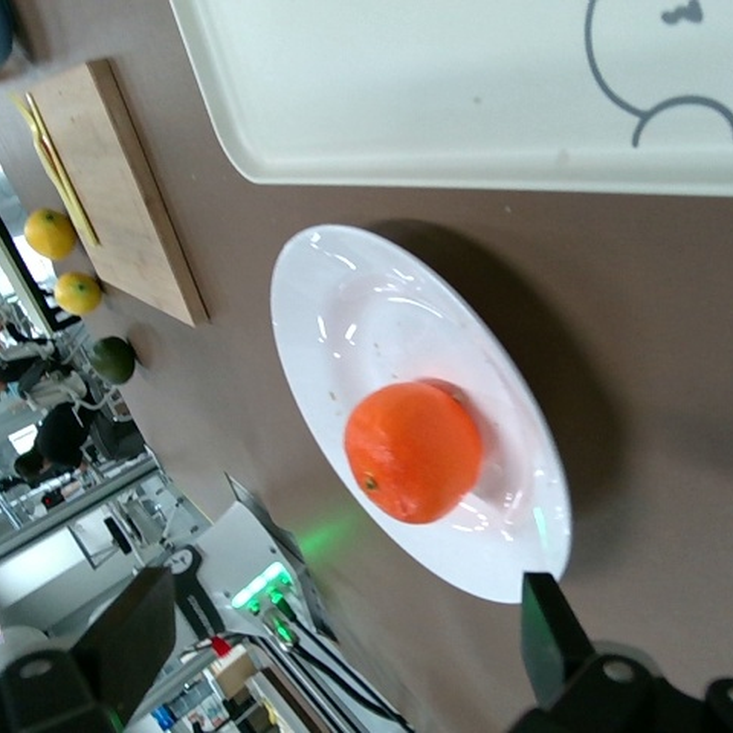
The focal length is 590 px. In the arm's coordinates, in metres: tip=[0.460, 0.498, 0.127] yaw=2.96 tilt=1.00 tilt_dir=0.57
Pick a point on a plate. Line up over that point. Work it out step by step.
Plate: at (358, 329)
Where the gripper would land: (607, 374)
Offset right in the picture ~ -0.145 m
Offset up in the picture ~ -0.057 m (measured in the arm's xy plane; from this camera angle, the point appears above the landing spot)
Picture right, in the arm's axes = (cos(yaw), sin(yaw)) = (cos(2.96), sin(2.96)) = (-0.984, 0.181)
Picture up, in the arm's axes = (-sin(yaw), cos(yaw)) = (-0.181, -0.984)
Move = offset right * picture right + offset up * picture up = -0.145 * (-0.984, 0.181) + (-0.057) * (-0.181, -0.984) = (0.153, 0.030) m
New position = tip + move = (0.460, 0.498) + (0.153, 0.030) = (0.613, 0.528) m
Distance to move = sqrt(0.153**2 + 0.030**2) = 0.156 m
Lined up before moving (within 0.02 m)? 0.156 >= 0.02, so no
